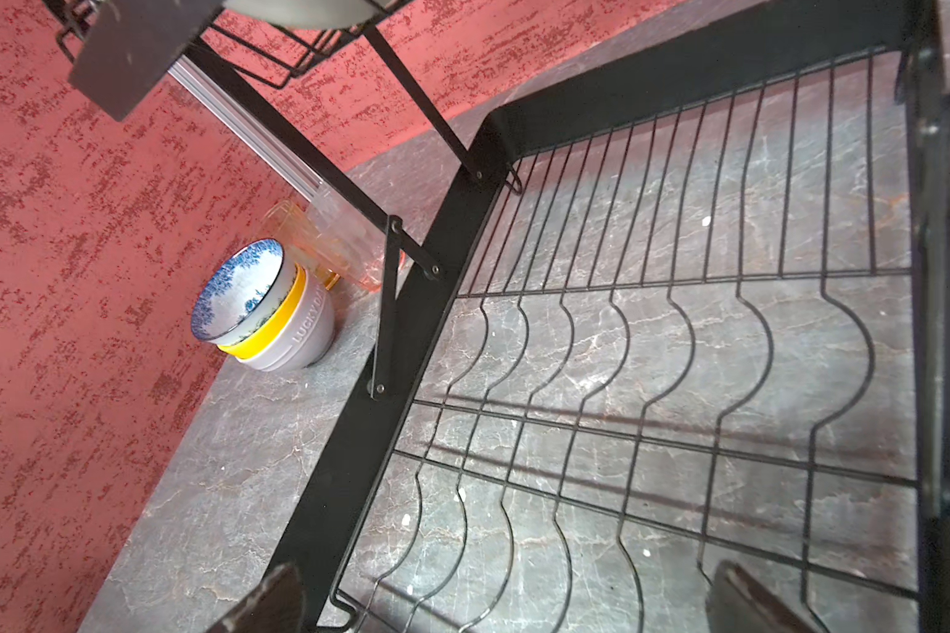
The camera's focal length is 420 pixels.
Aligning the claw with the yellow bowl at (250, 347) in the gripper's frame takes 0.24 m to the left and 0.09 m down.
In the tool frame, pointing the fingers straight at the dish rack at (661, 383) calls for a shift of 0.09 m to the right and 0.03 m down.
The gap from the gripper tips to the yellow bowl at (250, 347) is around 0.39 m.
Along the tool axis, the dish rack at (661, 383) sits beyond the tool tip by 0.14 m.
